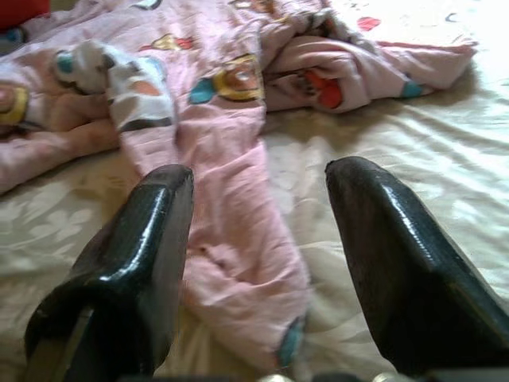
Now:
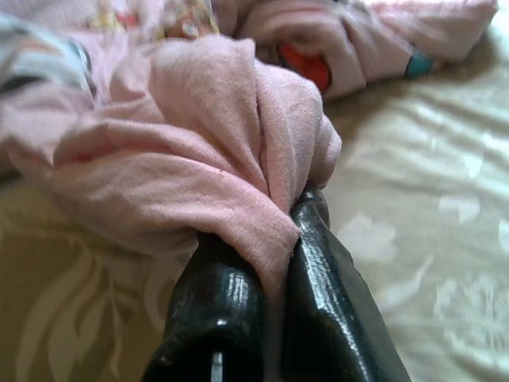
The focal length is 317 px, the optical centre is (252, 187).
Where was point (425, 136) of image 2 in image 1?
[411, 141]
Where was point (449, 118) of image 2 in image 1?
[431, 130]
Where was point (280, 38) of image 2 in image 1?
[306, 66]
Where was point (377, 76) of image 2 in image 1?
[378, 97]
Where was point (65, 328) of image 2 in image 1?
hidden
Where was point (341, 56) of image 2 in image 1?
[350, 81]
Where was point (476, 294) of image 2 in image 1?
hidden
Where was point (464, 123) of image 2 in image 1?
[442, 134]
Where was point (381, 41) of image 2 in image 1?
[382, 71]
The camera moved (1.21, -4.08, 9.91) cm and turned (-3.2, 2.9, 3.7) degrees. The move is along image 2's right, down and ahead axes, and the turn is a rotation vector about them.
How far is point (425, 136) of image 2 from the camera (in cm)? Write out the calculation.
In image 1: (411, 141)
Lens distortion: small
Without the rotation = (411, 141) rotated by (3.2, -2.9, -3.7) degrees = (389, 114)
Disparity in x = 389 - 425 = -36 px
Pixels from centre = 389 - 252 = 137 px
Depth = (focal length × move right - pixels from centre × move ahead) / disparity = (317 × 1.21 - 137 × 9.91) / (-36) = (383.57 - 1357.67) / (-36) = -974.1 / (-36) = 27.1 cm
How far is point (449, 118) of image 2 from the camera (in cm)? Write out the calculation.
In image 1: (431, 130)
Lens distortion: small
Without the rotation = (431, 130) rotated by (3.2, -2.9, -3.7) degrees = (408, 102)
Disparity in x = 408 - 449 = -41 px
Pixels from centre = 408 - 252 = 156 px
Depth = (focal length × move right - pixels from centre × move ahead) / disparity = (317 × 1.21 - 156 × 9.91) / (-41) = (383.57 - 1545.96) / (-41) = -1162.39 / (-41) = 28.4 cm
